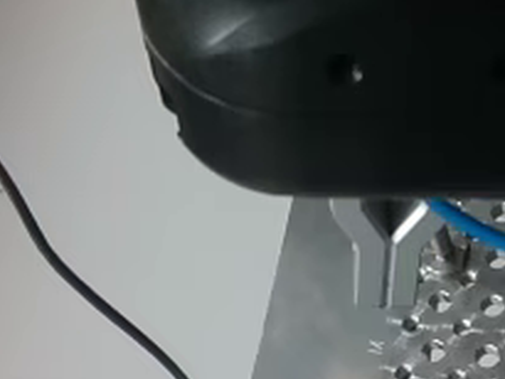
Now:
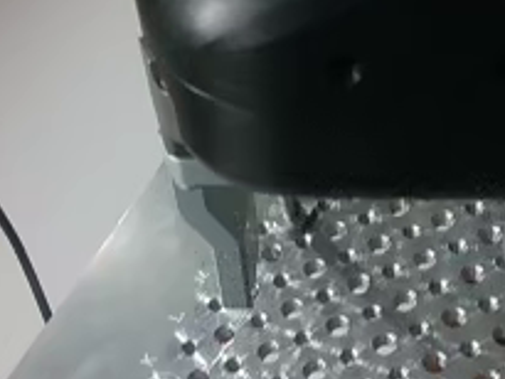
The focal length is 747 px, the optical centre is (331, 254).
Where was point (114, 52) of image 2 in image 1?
[104, 88]
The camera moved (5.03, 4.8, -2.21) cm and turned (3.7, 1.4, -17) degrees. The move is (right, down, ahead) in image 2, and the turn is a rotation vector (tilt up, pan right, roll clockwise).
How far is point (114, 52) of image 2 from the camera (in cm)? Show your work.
Match in image 1: (104, 88)
Lens distortion: small
Without the rotation = (104, 88) rotated by (-3.7, -1.4, 17) degrees = (139, 75)
Parallax in x = 139 − 114 = 25 px
Pixels from centre = 139 − 331 = -192 px
Depth = (focal length × move right − pixels from centre × move ahead) ÷ parallax = (747 × 5.03 − (-192) × (-2.21)) ÷ 25 = (3757.41 − 424.32) ÷ 25 = 3333.09 ÷ 25 = 133.3 cm
